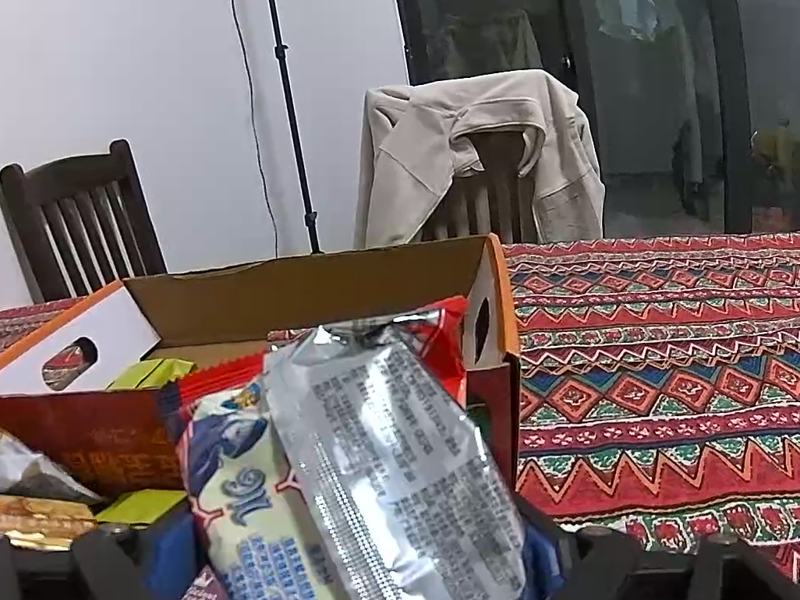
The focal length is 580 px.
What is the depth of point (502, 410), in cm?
23.1
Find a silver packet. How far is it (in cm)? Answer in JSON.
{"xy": [416, 517], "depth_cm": 11.3}
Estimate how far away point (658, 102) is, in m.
1.918
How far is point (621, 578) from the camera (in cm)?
7.6
